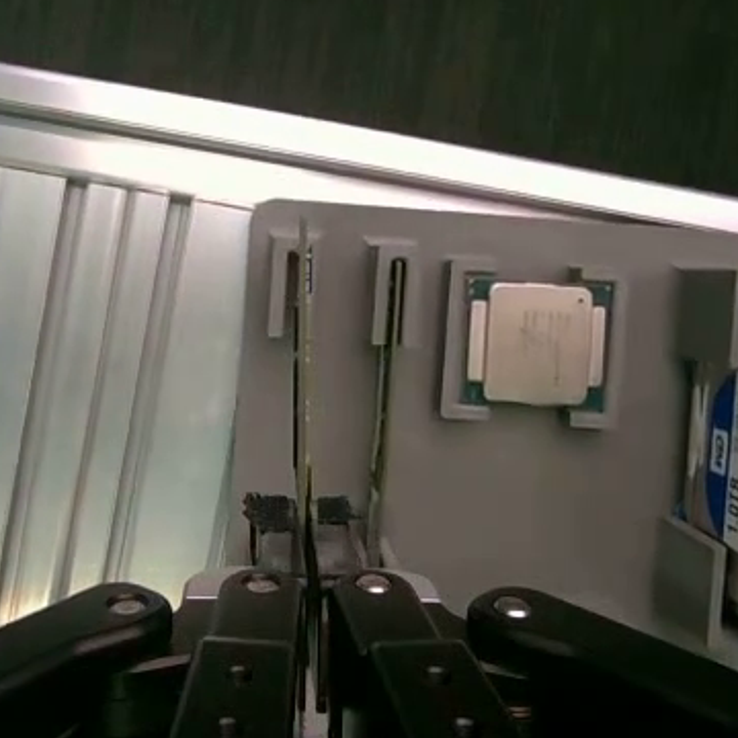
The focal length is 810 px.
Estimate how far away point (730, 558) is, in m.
0.262
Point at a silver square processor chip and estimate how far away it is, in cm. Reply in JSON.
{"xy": [540, 322], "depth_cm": 28.5}
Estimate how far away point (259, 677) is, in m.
0.083
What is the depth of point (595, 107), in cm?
115.0
